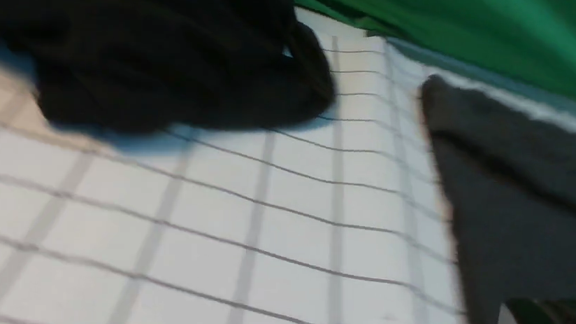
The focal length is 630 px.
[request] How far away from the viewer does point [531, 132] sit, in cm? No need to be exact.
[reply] 57 centimetres
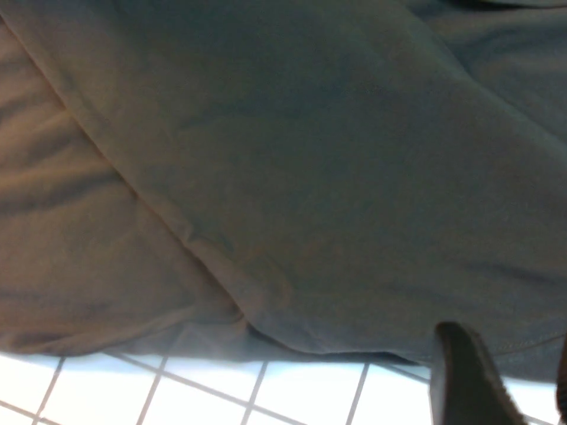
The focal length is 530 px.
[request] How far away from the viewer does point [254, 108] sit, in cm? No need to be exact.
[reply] 31 centimetres
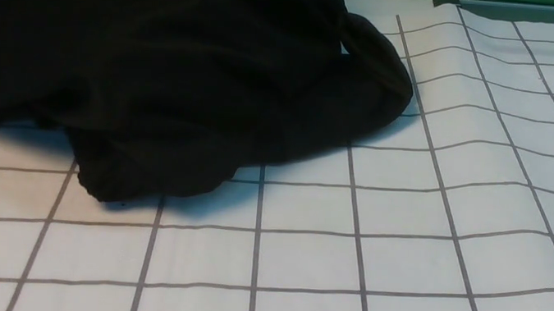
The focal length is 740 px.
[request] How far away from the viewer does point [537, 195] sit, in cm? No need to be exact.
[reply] 38 centimetres
